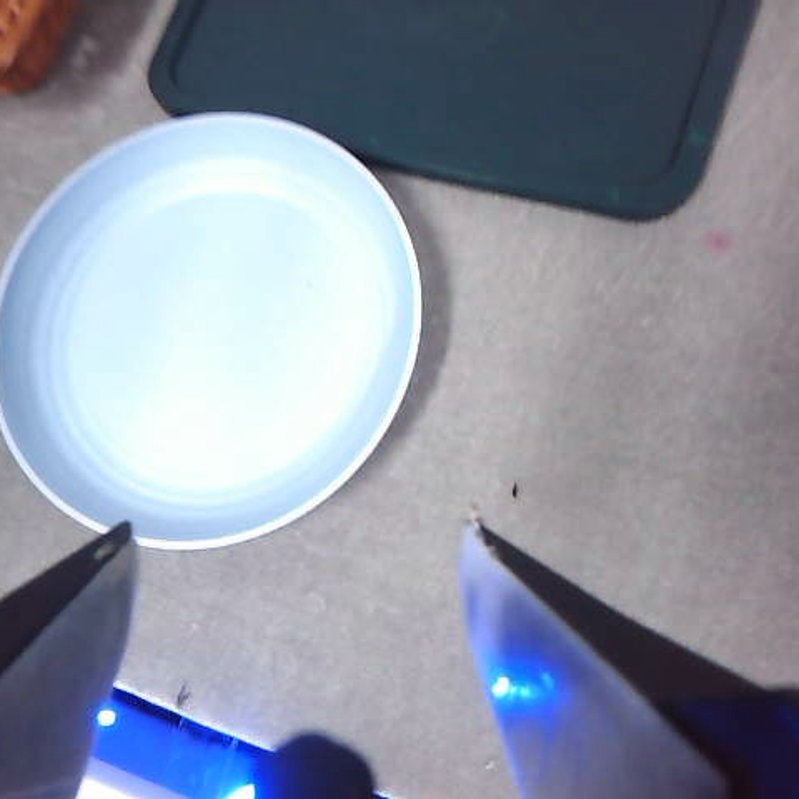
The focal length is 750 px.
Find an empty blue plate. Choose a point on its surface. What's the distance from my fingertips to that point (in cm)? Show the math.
Where the fingertips would meet: at (305, 577), depth ≈ 12.3 cm
Empty blue plate: at (202, 325), depth ≈ 35.9 cm
Forward = object depth - fingertip depth = 35.9 - 12.3 = 23.6 cm
Right of the fingertips ≈ -4.8 cm
Down from the fingertips ≈ -6.4 cm
Straight-line distance = sqrt(forward^2 + right^2 + down^2) = sqrt(23.6^2 + (-4.8)^2 + (-6.4)^2) = 24.9 cm
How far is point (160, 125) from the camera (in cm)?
35.9
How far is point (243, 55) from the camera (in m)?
0.387
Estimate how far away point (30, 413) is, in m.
0.358
